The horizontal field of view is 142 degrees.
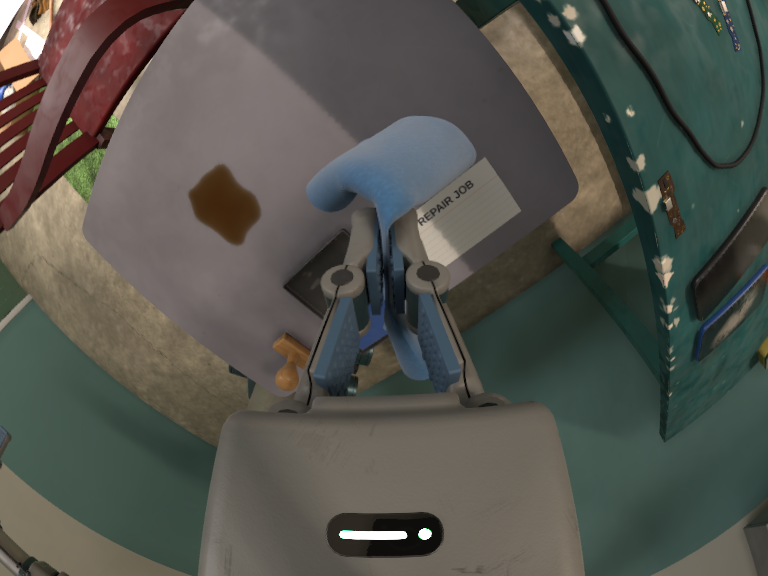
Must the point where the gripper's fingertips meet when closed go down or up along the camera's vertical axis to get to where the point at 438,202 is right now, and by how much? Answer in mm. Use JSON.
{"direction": "up", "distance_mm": 72}

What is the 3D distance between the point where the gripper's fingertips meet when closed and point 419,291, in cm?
4.3

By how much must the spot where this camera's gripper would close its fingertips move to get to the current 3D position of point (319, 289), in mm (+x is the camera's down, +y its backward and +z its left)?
(20, -238, 80)

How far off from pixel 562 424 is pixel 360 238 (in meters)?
0.81

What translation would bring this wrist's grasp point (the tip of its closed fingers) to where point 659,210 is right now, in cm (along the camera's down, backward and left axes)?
(-3.5, -1.4, -18.9)

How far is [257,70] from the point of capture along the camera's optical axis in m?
0.23

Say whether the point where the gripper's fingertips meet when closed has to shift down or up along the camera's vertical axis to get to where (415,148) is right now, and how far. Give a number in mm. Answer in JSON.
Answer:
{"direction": "up", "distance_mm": 51}

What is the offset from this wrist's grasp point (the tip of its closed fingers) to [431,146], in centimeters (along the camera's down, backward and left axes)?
(-5.8, -1.9, -2.5)

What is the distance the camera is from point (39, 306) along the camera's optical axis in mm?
1158

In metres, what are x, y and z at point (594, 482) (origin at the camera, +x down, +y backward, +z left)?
(0.443, -0.491, -0.479)

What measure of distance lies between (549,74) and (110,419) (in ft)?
9.01

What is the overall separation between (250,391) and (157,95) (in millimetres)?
758

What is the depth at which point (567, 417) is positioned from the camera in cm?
65.8

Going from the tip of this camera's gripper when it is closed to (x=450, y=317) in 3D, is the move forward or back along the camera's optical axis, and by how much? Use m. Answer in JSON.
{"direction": "back", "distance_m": 0.037}

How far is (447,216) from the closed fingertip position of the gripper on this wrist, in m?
0.21

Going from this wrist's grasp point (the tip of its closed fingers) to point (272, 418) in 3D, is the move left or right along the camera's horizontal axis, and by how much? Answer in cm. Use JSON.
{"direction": "left", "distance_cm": 2.3}

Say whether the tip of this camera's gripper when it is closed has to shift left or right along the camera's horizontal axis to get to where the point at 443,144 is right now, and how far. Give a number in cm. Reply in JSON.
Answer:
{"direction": "right", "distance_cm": 3.4}

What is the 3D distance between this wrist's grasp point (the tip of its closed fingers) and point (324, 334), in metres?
0.06

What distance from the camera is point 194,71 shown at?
0.23 m

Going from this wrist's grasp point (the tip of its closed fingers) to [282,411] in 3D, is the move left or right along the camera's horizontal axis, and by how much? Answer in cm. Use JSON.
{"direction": "left", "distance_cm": 2.5}
